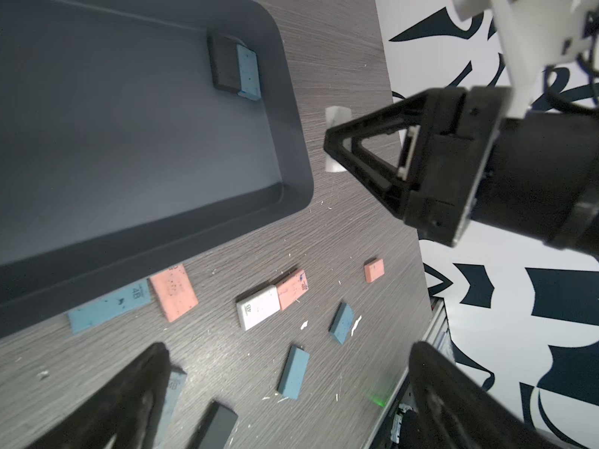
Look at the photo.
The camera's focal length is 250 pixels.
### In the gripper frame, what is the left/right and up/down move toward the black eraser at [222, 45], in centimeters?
Left by 5.8cm; up by 11.5cm

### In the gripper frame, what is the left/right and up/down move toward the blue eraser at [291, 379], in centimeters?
Right by 0.8cm; down by 17.9cm

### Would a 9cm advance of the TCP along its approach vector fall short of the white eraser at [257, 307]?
Yes

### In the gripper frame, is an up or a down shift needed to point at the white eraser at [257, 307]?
Down

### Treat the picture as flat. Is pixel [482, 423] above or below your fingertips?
Below

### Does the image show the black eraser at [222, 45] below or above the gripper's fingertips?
Above

